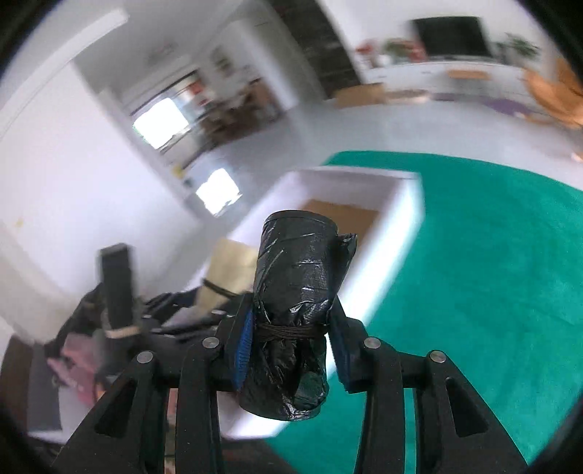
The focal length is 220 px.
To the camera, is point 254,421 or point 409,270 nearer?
point 254,421

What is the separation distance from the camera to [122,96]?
2988mm

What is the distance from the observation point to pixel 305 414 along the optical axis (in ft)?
0.28

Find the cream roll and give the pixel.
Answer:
(229, 268)

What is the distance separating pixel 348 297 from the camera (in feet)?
0.84

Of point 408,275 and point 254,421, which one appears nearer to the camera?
point 254,421

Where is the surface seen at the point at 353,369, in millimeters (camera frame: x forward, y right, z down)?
(70, 24, 46)

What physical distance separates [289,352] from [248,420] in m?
0.20

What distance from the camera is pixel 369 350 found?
7.4 centimetres

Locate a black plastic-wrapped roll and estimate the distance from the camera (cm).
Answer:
(295, 276), 11.3 cm

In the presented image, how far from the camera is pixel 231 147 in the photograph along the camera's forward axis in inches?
149.89

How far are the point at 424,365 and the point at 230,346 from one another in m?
0.08

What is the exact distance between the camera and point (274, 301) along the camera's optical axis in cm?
11.0

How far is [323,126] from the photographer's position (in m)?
2.40

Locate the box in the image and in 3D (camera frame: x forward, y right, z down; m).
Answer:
(400, 233), at (0.315, 0.171, -0.013)

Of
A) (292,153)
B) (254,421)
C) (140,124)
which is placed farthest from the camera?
(140,124)

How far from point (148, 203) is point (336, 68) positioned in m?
2.80

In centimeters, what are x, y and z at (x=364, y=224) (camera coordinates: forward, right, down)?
(42.7, 14.9, -3.5)

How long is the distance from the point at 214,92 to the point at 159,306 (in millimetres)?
5392

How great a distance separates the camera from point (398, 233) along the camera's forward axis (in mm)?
308
